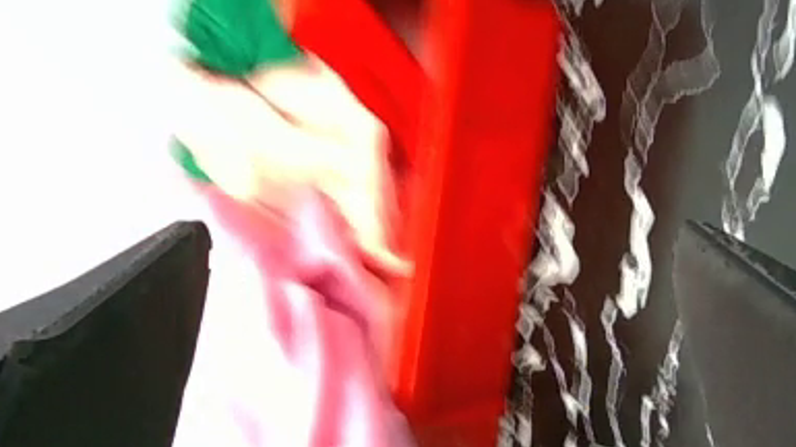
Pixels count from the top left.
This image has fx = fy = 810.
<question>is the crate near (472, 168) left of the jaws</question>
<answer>No</answer>
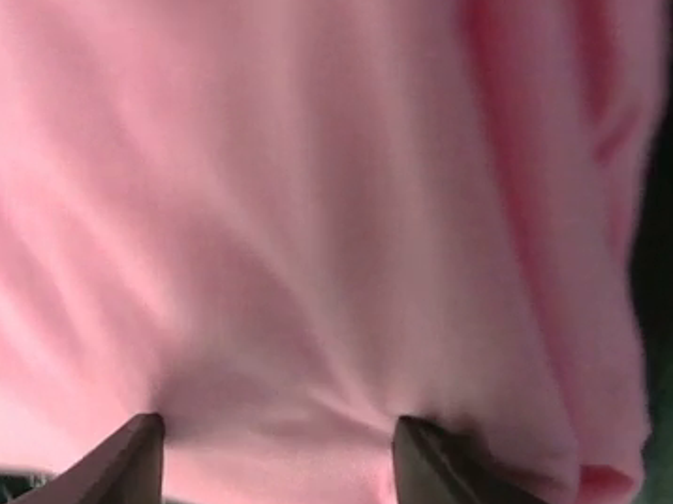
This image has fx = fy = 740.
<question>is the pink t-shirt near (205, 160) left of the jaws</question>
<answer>Yes</answer>
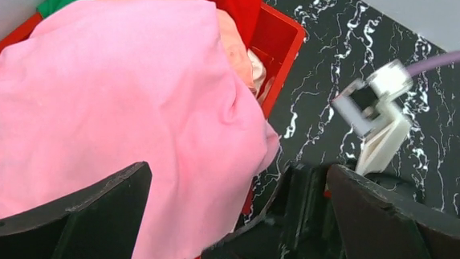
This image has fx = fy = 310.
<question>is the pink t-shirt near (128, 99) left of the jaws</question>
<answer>Yes</answer>
